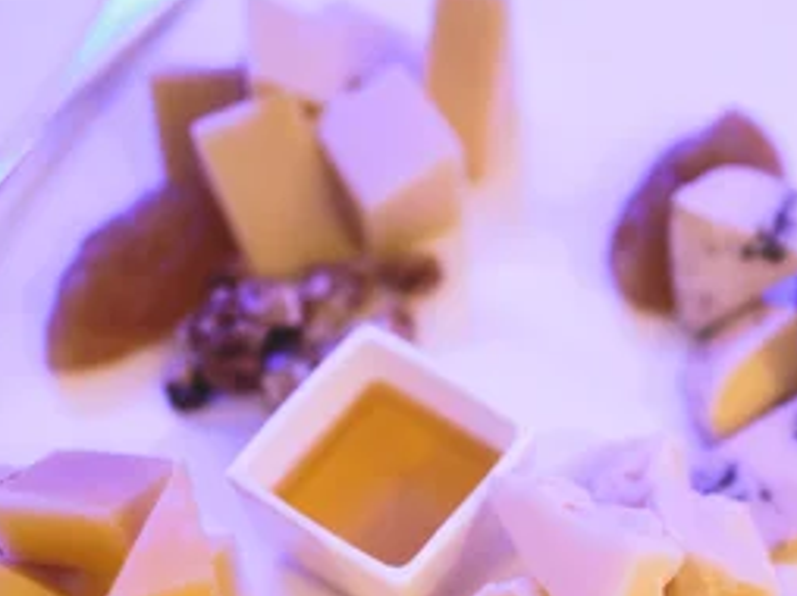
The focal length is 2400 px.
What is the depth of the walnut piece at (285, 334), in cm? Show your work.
Edge pixels: (168, 401), (439, 265)
Real size ≈ 8.4 cm
Size in pixels = √((439 - 168)² + (401 - 265)²) = 303 px
Depth = focal length × real size / size in pixels = 2400 × 8.4 / 303 = 66.5 cm
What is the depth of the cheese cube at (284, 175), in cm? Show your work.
Edge pixels: (236, 103), (309, 269)
Real size ≈ 5.0 cm
Size in pixels = √((309 - 236)² + (269 - 103)²) = 181 px
Depth = focal length × real size / size in pixels = 2400 × 5.0 / 181 = 66.3 cm
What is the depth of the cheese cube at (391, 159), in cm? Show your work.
Edge pixels: (372, 76), (442, 238)
Real size ≈ 4.8 cm
Size in pixels = √((442 - 372)² + (238 - 76)²) = 176 px
Depth = focal length × real size / size in pixels = 2400 × 4.8 / 176 = 65.5 cm
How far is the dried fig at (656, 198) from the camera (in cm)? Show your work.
Edge pixels: (754, 121), (618, 290)
Real size ≈ 6.1 cm
Size in pixels = √((754 - 618)² + (290 - 121)²) = 217 px
Depth = focal length × real size / size in pixels = 2400 × 6.1 / 217 = 67.5 cm
